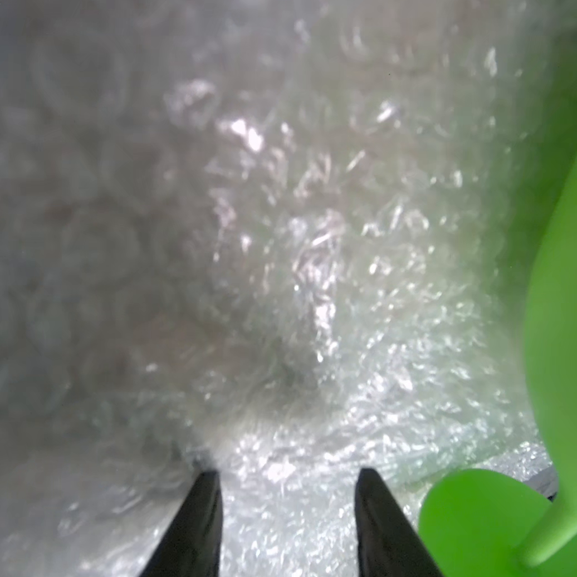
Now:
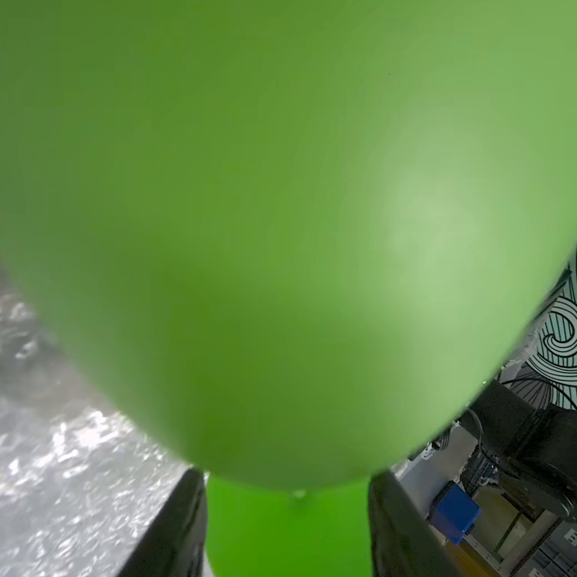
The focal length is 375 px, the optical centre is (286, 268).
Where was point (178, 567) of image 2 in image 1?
on the gripper
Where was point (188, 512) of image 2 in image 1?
on the gripper
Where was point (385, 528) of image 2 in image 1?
on the gripper
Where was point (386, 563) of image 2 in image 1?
on the gripper
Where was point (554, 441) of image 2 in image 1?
out of view
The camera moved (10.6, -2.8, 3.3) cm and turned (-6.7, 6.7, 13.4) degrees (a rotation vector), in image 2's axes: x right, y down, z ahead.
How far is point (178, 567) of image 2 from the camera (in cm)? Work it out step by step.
Match in image 1: it moves with the camera, so can't triangulate
Depth ~ 6.8 cm
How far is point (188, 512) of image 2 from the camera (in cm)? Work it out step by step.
Match in image 1: it moves with the camera, so can't triangulate
Depth ~ 7.8 cm
